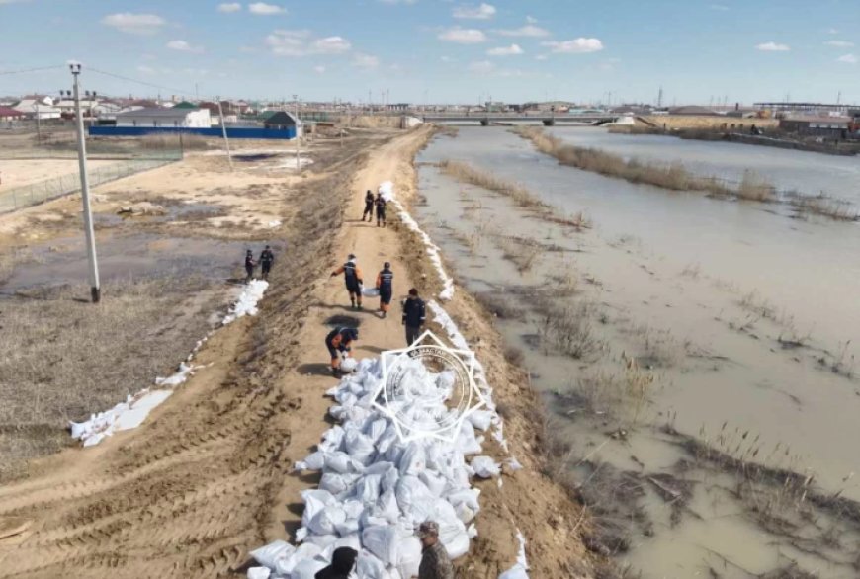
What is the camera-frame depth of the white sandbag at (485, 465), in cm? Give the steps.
Edges: (470, 465), (499, 465)
Actual span across the view ~ 35.1 cm
Apparent span = 499 - 470 = 29 px
Focal length ~ 620 px
Distance = focal length * actual span / apparent span = 620 * 35.1 / 29 = 750.4 cm
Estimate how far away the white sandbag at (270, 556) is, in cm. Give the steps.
Edges: (257, 563), (294, 547)
Actual span across the view ~ 36.2 cm
Apparent span = sqrt((294 - 257)**2 + (563 - 547)**2) = 40 px
Distance = focal length * actual span / apparent span = 620 * 36.2 / 40 = 561.1 cm
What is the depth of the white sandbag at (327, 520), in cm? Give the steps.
Edges: (309, 520), (345, 520)
Actual span across the view ~ 33.2 cm
Apparent span = 345 - 309 = 36 px
Distance = focal length * actual span / apparent span = 620 * 33.2 / 36 = 571.8 cm
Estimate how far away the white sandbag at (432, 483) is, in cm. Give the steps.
Edges: (418, 474), (444, 491)
Actual span across the view ~ 31.9 cm
Apparent span = sqrt((444 - 418)**2 + (491 - 474)**2) = 31 px
Distance = focal length * actual span / apparent span = 620 * 31.9 / 31 = 638.0 cm
